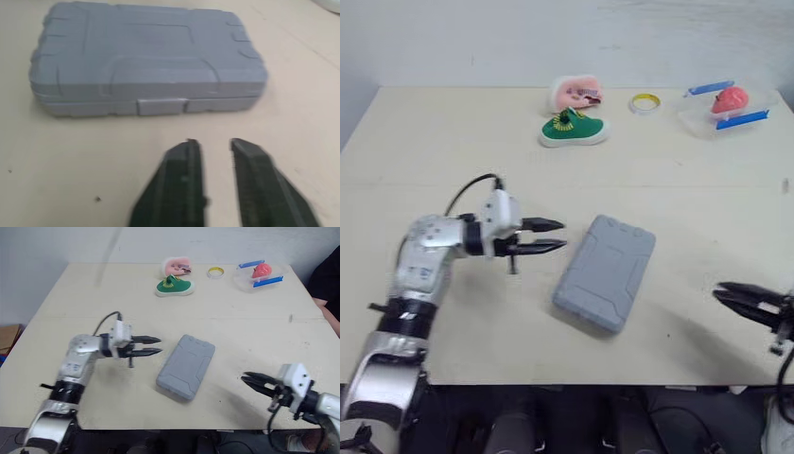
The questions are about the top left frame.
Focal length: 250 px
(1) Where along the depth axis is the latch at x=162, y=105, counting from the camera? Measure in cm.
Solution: That's 18.8 cm.
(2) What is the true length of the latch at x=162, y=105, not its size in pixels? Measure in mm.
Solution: It's about 36 mm long.
